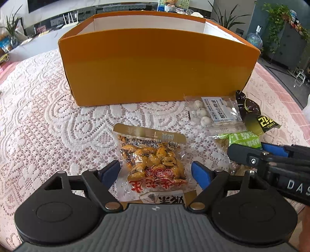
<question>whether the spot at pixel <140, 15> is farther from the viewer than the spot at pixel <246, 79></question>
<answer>Yep</answer>
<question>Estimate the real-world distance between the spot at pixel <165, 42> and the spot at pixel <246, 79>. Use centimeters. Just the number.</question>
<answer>16.3</answer>
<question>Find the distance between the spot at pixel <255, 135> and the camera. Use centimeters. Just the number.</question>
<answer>14.7</answer>
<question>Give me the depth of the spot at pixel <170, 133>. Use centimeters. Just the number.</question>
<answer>17.1</answer>
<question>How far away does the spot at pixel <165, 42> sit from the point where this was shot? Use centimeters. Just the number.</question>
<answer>14.9</answer>
